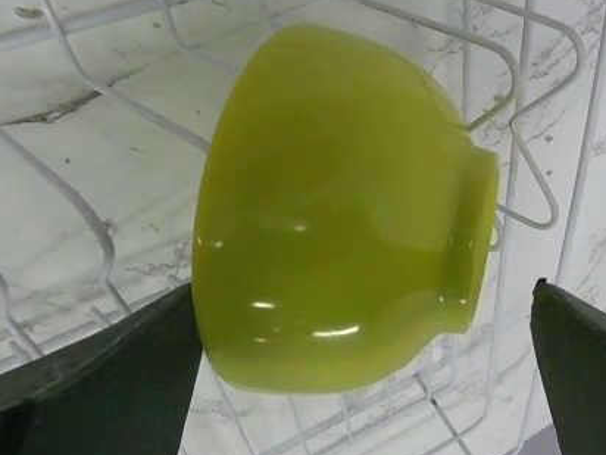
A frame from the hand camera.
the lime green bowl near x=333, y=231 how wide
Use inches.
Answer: 3 inches
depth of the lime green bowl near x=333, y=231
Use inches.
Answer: 5 inches
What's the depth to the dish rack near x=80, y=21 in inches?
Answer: 7 inches
